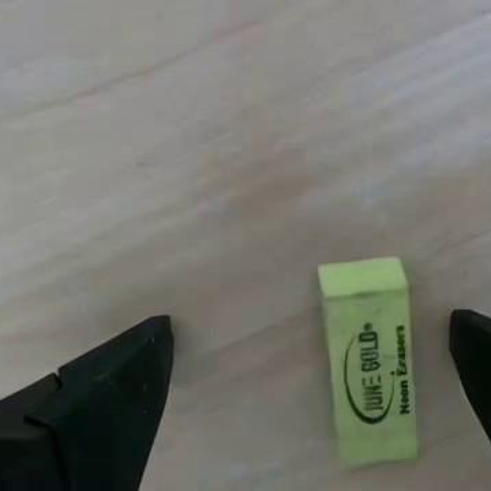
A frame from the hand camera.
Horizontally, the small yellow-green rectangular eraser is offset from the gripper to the right.
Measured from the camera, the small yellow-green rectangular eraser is 10cm away.
